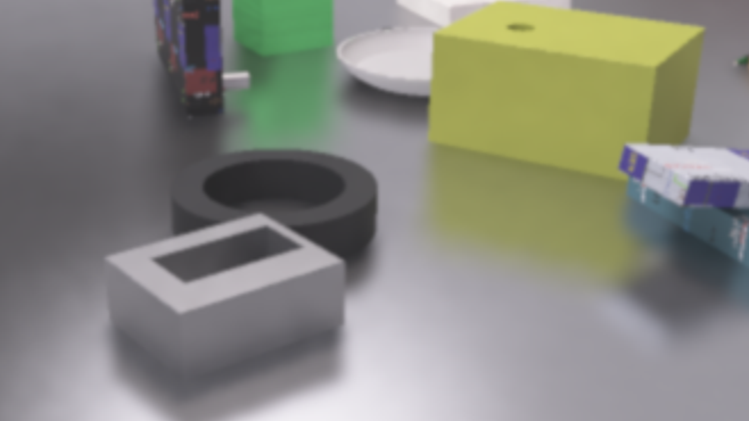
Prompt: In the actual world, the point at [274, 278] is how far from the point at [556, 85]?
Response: 10.7 inches.

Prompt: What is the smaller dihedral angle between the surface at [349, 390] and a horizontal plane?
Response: 0°.

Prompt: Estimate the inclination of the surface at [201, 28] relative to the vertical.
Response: 0°.

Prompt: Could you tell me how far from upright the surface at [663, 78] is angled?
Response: 1°.

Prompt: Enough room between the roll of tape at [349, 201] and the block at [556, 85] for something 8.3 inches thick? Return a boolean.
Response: False

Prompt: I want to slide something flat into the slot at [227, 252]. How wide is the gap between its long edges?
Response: 1.2 inches.

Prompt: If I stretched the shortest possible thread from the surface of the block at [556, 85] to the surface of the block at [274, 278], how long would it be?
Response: 8.4 inches.

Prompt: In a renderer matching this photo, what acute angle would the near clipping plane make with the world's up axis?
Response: 23°.

